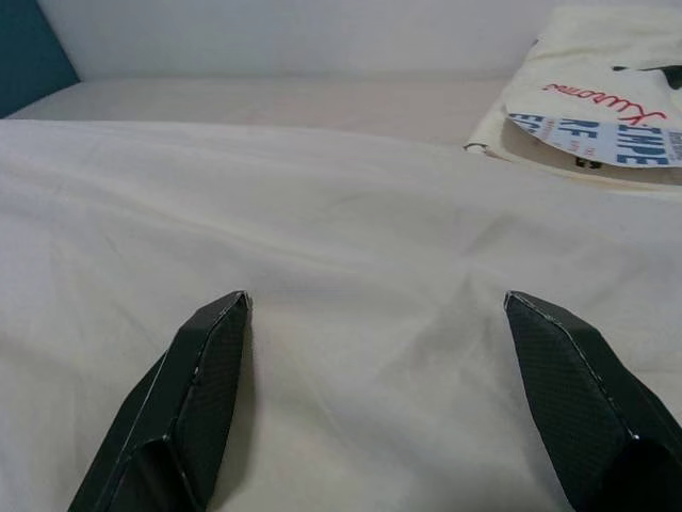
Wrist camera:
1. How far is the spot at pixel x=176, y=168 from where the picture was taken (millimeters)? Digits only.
159
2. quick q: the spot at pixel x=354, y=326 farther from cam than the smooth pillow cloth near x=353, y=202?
No
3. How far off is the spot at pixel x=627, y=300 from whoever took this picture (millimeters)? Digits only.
119
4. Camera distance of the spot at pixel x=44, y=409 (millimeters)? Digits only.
91
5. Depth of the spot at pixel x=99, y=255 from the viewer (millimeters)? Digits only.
128
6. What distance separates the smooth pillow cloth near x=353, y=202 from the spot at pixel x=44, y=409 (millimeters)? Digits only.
99
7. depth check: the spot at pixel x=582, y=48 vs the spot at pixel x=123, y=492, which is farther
spot at pixel x=582, y=48
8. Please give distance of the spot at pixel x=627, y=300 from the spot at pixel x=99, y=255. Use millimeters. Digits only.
149
